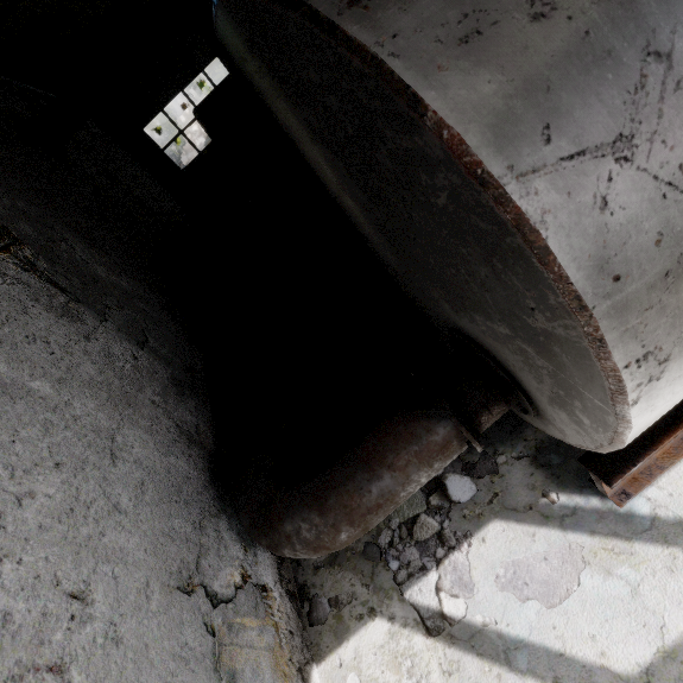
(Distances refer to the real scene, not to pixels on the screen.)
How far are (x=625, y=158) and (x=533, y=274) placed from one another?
0.39 meters

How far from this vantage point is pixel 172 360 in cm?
527

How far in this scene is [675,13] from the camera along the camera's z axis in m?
1.08

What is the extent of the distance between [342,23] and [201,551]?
11.7 ft

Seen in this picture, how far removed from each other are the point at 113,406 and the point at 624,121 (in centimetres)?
402

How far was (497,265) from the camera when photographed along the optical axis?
1472 millimetres

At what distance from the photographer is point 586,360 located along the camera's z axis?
146 centimetres

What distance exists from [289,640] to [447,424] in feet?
7.72

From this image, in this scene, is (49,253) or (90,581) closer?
(90,581)

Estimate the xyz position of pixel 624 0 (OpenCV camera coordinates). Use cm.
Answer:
(78, -95, 107)

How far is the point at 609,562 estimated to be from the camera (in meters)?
2.61

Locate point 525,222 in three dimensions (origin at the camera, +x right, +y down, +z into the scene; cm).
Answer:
(54, -35, 114)

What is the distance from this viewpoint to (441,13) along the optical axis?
111 centimetres

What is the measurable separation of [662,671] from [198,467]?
149 inches

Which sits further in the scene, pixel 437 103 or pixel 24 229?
pixel 24 229

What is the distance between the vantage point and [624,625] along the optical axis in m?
2.39

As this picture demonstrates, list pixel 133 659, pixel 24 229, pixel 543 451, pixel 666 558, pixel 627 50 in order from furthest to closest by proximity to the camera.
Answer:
pixel 24 229
pixel 543 451
pixel 666 558
pixel 133 659
pixel 627 50

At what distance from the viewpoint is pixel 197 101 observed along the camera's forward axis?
35.9 meters

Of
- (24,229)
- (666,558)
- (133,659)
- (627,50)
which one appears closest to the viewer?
(627,50)

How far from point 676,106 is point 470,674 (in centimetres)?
335

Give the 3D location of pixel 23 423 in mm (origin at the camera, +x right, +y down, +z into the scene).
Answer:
(-2239, 574, 2615)

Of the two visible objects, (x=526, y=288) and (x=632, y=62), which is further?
(x=526, y=288)

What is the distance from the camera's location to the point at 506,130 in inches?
43.1
